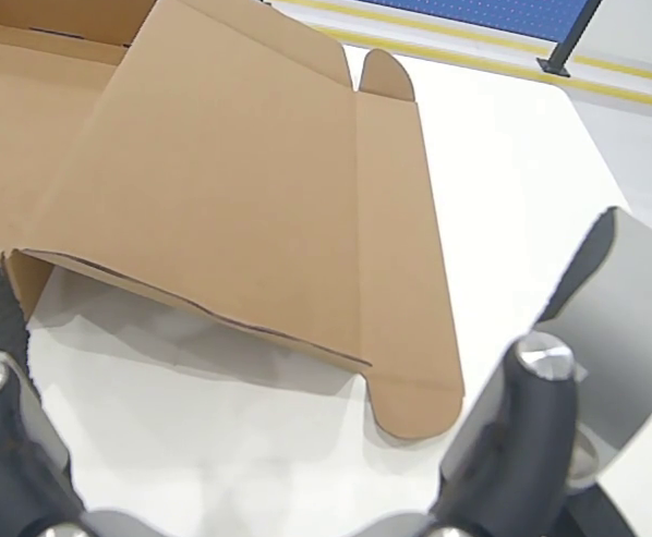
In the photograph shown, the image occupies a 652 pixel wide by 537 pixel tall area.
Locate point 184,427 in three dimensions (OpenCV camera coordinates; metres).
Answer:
(-0.075, 0.085, 0.280)

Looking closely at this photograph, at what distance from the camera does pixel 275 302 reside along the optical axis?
291mm

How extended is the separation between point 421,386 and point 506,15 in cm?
256.5

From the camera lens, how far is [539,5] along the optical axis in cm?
237.6

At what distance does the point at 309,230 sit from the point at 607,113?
2434 millimetres

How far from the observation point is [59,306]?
11.84 inches

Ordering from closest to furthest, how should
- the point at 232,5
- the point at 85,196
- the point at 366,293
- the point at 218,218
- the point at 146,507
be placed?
the point at 146,507 → the point at 85,196 → the point at 218,218 → the point at 366,293 → the point at 232,5

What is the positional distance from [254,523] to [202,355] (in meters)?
0.093

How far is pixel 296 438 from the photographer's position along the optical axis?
293 mm

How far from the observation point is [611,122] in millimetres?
2294

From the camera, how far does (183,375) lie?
0.974ft

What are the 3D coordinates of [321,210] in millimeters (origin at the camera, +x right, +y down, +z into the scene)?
(-3, -40, 369)

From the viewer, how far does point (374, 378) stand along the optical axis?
0.320 metres

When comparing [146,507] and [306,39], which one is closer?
[146,507]

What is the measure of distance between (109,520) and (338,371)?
26.5 centimetres

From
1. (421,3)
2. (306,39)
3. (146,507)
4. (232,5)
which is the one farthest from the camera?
(421,3)

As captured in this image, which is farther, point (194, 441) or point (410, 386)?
point (410, 386)

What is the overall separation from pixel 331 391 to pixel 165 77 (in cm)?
25.0

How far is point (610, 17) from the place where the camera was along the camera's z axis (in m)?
2.401

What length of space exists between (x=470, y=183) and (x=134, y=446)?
1.129 feet

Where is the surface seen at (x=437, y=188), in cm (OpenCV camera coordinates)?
(9.5, -6.8, 45.2)

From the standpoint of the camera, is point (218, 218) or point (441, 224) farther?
point (441, 224)

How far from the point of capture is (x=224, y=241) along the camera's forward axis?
0.993ft
